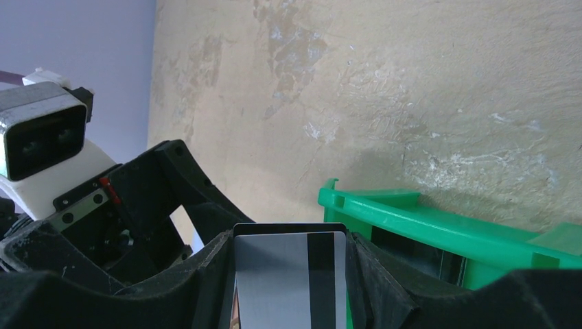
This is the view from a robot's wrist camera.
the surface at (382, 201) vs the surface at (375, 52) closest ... the surface at (382, 201)
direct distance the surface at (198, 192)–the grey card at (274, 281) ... 10.5 centimeters
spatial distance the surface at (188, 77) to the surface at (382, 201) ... 48.9 centimeters
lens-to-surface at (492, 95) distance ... 17.5 centimeters
